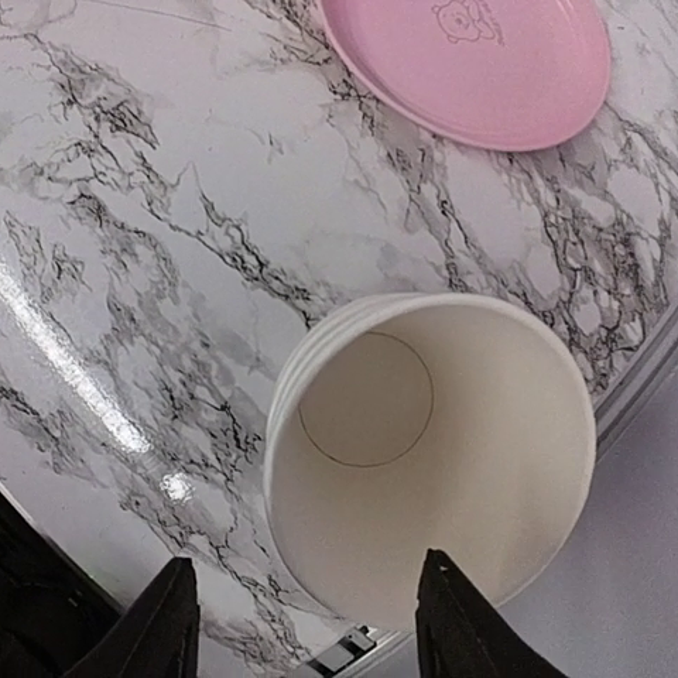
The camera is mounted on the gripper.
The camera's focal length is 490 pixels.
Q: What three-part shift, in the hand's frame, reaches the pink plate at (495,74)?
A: The pink plate at (495,74) is 0.12 metres right, 0.12 metres up and 0.24 metres forward.
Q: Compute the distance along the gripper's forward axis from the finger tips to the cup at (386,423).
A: 0.14 metres from the fingertips.
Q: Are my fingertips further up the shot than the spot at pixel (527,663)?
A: Yes.
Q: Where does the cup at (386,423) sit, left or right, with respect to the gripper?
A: For the cup at (386,423), it's right.
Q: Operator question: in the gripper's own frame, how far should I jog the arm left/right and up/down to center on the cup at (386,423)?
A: The alignment correction needed for the cup at (386,423) in gripper coordinates is 0.04 metres right and 0.06 metres down.
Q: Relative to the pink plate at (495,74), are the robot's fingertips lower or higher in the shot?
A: In the shot, the robot's fingertips appear lower than the pink plate at (495,74).
